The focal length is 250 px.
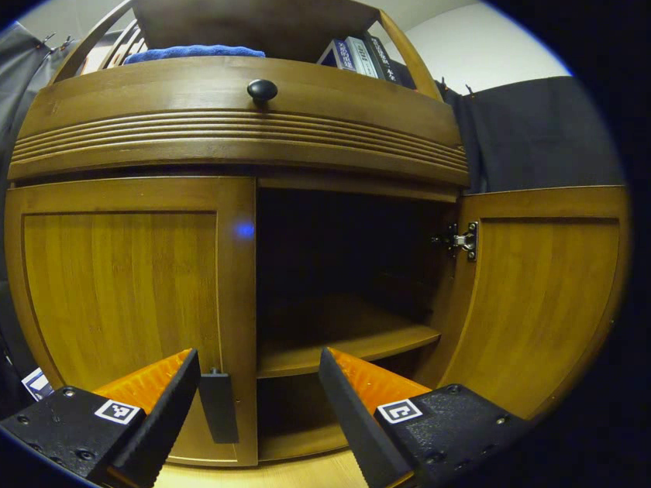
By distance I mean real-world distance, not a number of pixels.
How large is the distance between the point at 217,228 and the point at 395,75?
17.68 inches

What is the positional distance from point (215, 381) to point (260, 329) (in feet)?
0.477

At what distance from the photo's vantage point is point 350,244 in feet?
1.739

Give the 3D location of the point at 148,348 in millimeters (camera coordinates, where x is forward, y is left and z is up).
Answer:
(166, 156, -115)

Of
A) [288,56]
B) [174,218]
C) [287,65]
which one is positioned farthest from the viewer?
[288,56]

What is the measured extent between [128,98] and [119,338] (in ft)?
0.839

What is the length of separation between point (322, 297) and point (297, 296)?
0.049m

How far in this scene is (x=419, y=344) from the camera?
0.949 ft

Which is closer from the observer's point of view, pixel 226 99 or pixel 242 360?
pixel 226 99

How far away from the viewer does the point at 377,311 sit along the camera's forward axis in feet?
1.327

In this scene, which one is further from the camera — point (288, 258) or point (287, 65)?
point (288, 258)

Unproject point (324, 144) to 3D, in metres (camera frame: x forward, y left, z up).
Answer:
(0.199, -0.003, 0.097)

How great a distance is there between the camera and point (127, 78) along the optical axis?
125mm

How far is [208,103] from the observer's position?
160mm

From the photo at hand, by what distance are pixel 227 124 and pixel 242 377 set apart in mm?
266

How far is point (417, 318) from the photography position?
348 mm

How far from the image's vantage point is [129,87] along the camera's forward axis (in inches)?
5.01

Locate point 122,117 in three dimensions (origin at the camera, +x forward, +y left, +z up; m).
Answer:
(0.129, 0.162, 0.126)

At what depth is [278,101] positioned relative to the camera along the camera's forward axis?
0.184 metres

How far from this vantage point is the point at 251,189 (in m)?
0.188

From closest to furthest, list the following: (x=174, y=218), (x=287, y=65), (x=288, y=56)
(x=174, y=218) → (x=287, y=65) → (x=288, y=56)

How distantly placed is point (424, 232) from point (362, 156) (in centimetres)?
18.6

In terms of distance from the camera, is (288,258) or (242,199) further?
(288,258)
